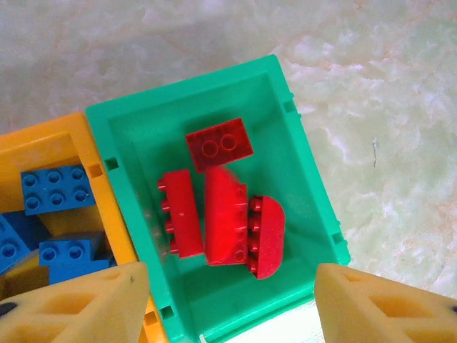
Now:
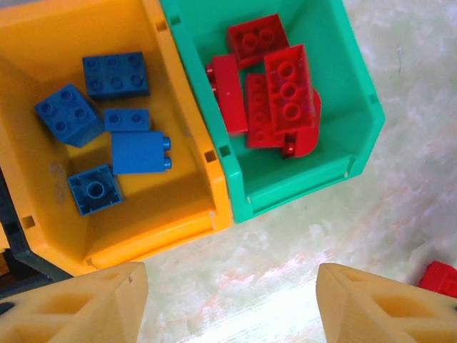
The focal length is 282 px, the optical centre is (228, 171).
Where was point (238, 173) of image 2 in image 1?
[182, 335]
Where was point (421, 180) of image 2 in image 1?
[397, 280]
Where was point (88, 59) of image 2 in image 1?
[27, 175]
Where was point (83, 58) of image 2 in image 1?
[22, 173]
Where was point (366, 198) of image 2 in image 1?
hidden
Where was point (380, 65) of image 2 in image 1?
[354, 158]
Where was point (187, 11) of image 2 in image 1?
[135, 128]
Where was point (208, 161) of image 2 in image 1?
[147, 324]
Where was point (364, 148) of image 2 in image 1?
hidden
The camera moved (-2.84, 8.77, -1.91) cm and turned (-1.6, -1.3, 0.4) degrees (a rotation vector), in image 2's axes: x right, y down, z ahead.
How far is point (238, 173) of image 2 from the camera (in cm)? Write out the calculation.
Same point in image 1: (182, 335)
Lens distortion: small
Without the rotation = (182, 335) rotated by (1.6, 1.3, -0.4) degrees = (190, 324)
Shift in y = 324 - 173 = 151 px
Pixels from centre = 324 - 171 = 153 px
Depth = (focal length * move down - pixels from centre * move ahead) / shift = (282 * 8.77 - 153 * (-1.91)) / 151 = (2473.14 - (-292.23)) / 151 = 2765.37 / 151 = 18.3 cm
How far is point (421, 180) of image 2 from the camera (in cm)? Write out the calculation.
Same point in image 1: (397, 280)
Lens distortion: small
Without the rotation = (397, 280) rotated by (1.6, 1.3, -0.4) degrees = (405, 271)
Shift in y = 271 - 180 = 91 px
Pixels from centre = 271 - 171 = 100 px
Depth = (focal length * move down - pixels from centre * move ahead) / shift = (282 * 8.77 - 100 * (-1.91)) / 91 = (2473.14 - (-191)) / 91 = 2664.14 / 91 = 29.3 cm
